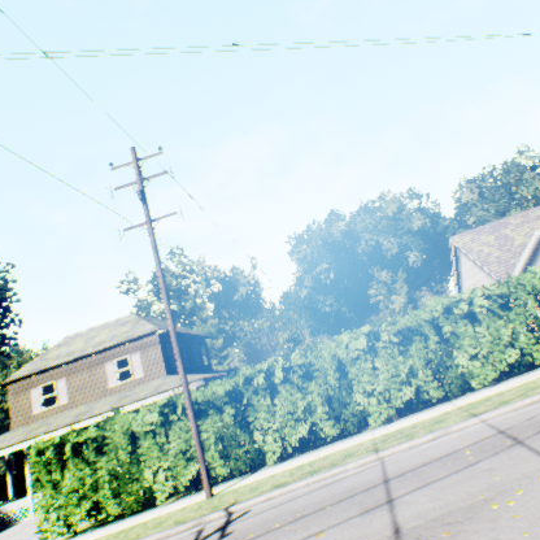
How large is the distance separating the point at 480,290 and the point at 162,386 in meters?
19.2

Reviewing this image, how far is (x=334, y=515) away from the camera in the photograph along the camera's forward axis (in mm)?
8054

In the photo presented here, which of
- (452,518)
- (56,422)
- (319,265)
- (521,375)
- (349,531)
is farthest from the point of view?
(319,265)

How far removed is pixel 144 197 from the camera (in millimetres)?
15249

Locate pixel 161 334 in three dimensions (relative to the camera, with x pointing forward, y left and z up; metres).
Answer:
(29.68, 7.07, -4.15)

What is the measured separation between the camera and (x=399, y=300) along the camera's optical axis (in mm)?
36648

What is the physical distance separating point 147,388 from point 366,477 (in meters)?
19.9

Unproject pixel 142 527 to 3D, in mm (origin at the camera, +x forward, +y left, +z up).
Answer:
(12665, 3356, -6924)

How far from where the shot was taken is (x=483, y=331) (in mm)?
13875

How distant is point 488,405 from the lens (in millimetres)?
11097

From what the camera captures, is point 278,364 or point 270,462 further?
point 278,364

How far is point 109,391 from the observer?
29.0m

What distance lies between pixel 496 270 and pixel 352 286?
140 ft

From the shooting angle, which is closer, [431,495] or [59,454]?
[431,495]

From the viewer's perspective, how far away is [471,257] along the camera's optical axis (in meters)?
26.4

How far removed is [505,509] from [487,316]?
30.7 ft

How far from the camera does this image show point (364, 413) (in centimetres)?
1435

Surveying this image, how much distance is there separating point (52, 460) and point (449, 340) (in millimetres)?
14083

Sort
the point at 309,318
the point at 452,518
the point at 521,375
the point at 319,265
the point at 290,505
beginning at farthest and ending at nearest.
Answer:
the point at 309,318 → the point at 319,265 → the point at 521,375 → the point at 290,505 → the point at 452,518

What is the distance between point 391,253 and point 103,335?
4995 cm

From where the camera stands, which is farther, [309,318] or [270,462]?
[309,318]

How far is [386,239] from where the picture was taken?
238 feet

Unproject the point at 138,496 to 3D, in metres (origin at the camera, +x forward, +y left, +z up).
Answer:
(14.92, 4.11, -7.21)
